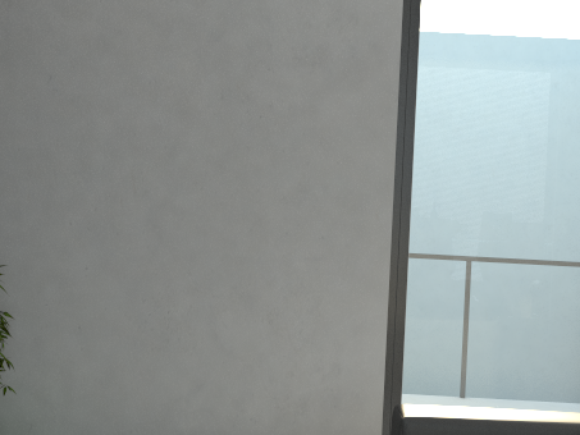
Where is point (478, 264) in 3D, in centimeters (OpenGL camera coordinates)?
(91, -22, -558)

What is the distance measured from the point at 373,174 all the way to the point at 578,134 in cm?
102

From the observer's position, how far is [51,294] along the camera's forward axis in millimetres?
5432

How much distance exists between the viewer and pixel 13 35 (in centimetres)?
534

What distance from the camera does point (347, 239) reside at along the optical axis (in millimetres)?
5449

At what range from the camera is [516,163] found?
5.55 meters

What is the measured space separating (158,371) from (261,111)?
52.5 inches

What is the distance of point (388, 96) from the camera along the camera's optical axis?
5410 millimetres

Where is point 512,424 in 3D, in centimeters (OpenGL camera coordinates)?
(80, -74, -420)

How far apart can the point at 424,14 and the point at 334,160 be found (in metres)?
0.84

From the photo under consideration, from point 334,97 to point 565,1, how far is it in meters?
1.22

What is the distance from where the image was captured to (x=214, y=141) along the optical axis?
540cm

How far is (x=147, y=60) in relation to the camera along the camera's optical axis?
17.6 feet

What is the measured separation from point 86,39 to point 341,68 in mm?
1228

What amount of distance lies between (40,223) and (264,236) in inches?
42.2

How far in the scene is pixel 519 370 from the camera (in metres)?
5.62

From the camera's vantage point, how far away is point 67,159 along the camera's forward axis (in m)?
5.39

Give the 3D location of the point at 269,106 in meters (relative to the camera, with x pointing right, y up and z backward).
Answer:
(-0.10, 0.53, -5.40)
